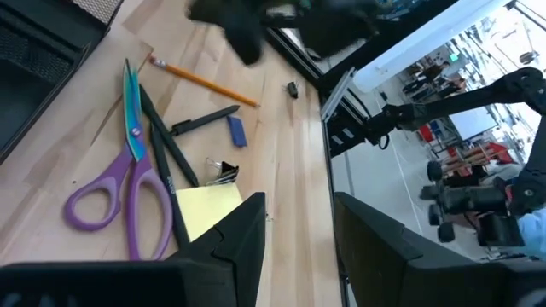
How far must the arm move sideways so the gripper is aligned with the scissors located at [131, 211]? 0.131 m to the left
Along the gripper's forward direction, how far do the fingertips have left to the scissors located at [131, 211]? 0.105 m
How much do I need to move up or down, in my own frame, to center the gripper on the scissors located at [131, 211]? 0.067 m down
